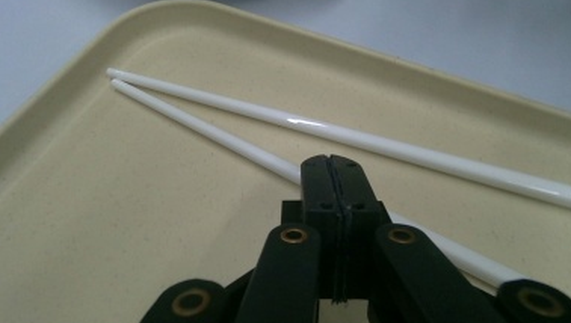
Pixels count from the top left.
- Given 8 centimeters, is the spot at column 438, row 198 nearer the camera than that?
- Nope
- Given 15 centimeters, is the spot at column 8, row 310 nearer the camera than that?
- Yep
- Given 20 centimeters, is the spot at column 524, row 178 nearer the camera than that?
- Yep
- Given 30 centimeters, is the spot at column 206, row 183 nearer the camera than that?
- Yep
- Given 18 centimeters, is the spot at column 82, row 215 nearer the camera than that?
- Yep
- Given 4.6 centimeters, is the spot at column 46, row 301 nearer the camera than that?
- Nope
